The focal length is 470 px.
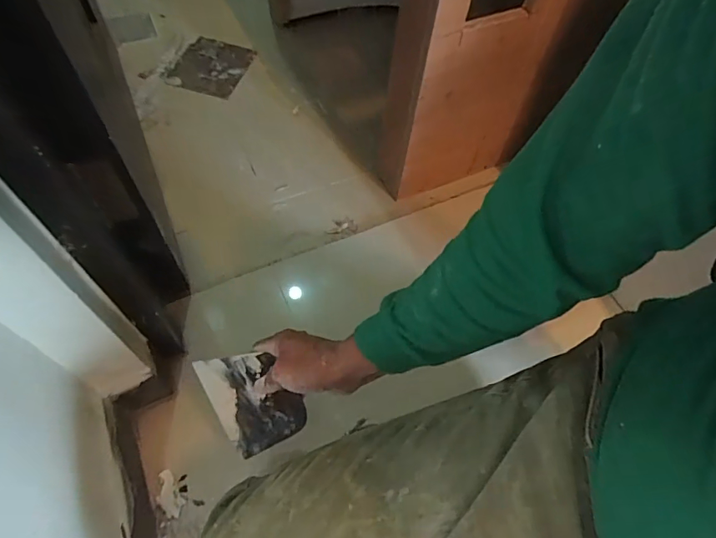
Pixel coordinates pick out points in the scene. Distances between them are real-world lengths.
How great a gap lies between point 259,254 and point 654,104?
674mm

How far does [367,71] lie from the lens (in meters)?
1.33

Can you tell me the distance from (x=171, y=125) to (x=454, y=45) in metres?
0.61

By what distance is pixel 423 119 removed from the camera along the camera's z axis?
0.72 meters

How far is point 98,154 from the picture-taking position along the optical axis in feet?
1.64

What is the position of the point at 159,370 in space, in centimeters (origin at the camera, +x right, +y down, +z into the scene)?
(-28.9, 14.8, 68.6)

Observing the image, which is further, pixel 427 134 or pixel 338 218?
pixel 338 218

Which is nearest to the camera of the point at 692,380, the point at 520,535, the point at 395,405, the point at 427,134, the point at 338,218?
the point at 692,380

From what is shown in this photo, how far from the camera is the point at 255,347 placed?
21.03 inches

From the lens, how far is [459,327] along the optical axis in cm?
40.7

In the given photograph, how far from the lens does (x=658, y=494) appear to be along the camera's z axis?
0.810 ft

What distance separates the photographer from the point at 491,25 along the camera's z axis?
639mm

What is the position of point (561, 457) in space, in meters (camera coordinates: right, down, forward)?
(0.141, 0.131, 0.326)

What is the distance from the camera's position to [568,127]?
0.941 feet

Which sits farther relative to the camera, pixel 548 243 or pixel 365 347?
pixel 365 347

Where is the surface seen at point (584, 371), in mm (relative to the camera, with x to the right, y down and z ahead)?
(171, 77, 355)

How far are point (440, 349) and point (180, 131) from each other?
2.533 ft

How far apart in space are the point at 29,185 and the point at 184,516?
0.43 m

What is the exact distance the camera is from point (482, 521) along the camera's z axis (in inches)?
12.50

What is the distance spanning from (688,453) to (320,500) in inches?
9.36

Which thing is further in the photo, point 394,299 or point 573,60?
point 573,60

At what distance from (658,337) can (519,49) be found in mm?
530

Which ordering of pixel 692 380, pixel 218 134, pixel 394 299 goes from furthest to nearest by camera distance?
pixel 218 134 > pixel 394 299 > pixel 692 380
